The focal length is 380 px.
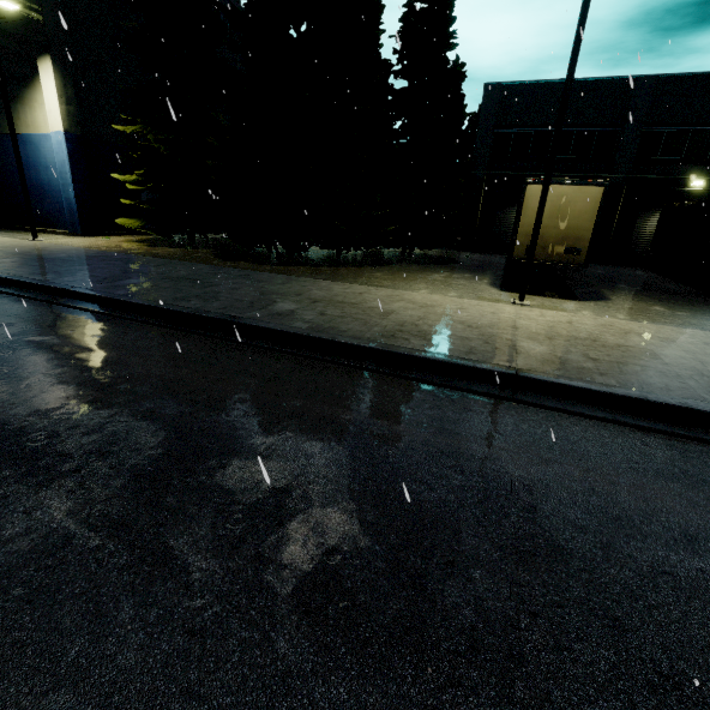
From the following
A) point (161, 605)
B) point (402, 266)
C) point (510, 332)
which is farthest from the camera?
point (402, 266)

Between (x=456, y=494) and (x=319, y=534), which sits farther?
(x=456, y=494)

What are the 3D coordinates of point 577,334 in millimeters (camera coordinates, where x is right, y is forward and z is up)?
(4742, 8285, 457)

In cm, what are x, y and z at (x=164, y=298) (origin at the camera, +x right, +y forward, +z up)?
(-449, 894, 135)

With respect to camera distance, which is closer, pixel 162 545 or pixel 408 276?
pixel 162 545

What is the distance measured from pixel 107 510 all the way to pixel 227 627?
157 cm

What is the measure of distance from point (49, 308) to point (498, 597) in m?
10.1

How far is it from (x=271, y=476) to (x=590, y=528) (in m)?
2.91

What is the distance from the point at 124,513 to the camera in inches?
125

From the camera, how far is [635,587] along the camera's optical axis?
114 inches

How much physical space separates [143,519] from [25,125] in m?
27.8

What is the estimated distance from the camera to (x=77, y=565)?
2.72 meters

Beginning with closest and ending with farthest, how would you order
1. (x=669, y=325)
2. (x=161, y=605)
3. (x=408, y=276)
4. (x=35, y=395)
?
1. (x=161, y=605)
2. (x=35, y=395)
3. (x=669, y=325)
4. (x=408, y=276)

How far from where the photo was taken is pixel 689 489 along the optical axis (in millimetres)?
4017

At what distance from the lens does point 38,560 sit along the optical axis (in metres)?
2.73

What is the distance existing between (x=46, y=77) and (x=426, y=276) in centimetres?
2122

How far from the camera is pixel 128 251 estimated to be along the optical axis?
17.0m

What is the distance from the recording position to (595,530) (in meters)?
3.40

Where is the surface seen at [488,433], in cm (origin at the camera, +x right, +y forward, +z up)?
(164, 477, -96)

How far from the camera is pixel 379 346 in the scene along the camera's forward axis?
21.9 ft

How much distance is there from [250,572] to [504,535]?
2071 mm

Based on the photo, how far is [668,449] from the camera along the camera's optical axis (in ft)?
15.5
